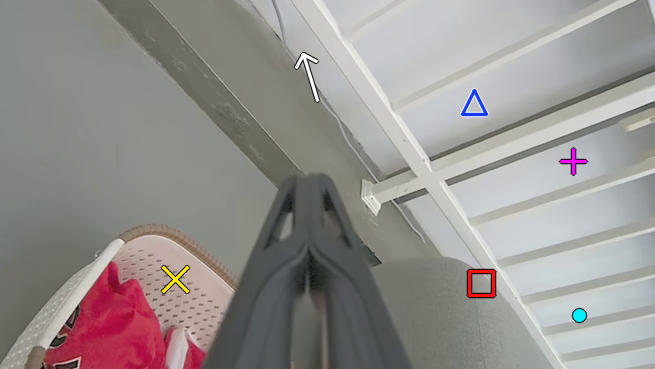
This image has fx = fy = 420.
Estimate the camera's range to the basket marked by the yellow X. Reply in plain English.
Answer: Estimated at 48.1cm.
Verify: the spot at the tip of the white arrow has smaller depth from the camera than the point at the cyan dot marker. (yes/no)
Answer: yes
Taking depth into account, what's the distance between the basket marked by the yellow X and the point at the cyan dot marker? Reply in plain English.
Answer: I get 133.3cm.
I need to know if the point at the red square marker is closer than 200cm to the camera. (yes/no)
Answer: yes
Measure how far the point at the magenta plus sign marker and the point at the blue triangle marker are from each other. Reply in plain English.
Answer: That's roughly 30.2cm.
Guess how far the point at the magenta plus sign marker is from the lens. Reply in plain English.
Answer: 112.5cm or so.
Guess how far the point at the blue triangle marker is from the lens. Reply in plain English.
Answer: Close to 109.9cm.
